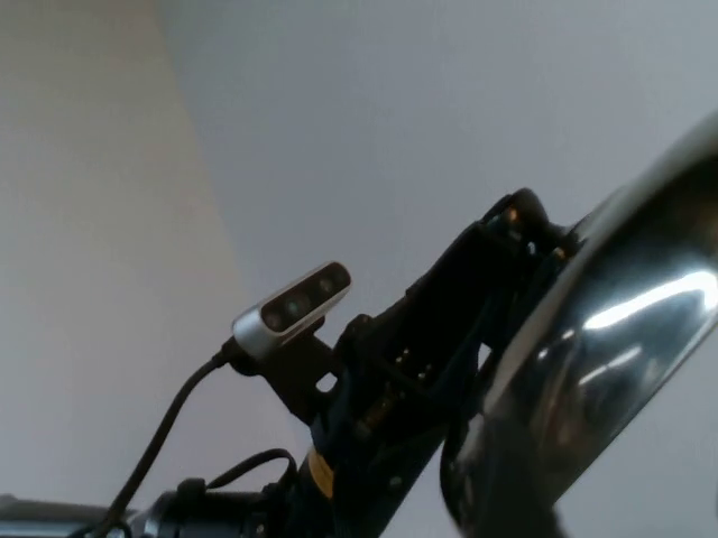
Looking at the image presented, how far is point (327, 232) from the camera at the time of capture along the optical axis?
3.762 ft

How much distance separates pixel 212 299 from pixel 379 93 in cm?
52.4

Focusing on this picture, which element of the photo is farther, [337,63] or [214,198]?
[214,198]

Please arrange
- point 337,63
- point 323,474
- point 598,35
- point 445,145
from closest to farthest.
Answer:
point 323,474 → point 598,35 → point 445,145 → point 337,63

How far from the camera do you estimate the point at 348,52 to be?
1071 millimetres

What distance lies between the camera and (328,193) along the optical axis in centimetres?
113.1

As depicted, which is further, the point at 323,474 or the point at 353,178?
the point at 353,178

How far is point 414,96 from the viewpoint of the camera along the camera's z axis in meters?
0.973

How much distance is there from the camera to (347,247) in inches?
43.91

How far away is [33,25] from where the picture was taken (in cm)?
136.7

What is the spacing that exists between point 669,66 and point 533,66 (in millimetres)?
164

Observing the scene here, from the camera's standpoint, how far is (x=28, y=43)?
1345 mm

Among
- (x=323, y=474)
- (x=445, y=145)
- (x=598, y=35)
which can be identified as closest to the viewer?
(x=323, y=474)

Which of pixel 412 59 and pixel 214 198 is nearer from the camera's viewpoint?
pixel 412 59

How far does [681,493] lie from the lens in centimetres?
77.8

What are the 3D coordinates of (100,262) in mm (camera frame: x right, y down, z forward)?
(-451, -37, 1202)

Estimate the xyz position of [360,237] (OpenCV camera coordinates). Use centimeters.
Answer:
(0.5, -7.6, 108.9)

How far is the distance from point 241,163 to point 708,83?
33.61 inches

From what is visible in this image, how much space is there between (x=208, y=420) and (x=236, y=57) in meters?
0.688

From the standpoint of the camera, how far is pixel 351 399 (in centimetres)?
29.7

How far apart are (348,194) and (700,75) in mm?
543

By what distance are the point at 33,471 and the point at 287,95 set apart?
72.6cm

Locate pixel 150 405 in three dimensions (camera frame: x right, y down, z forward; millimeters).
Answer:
(-346, 204, 1147)
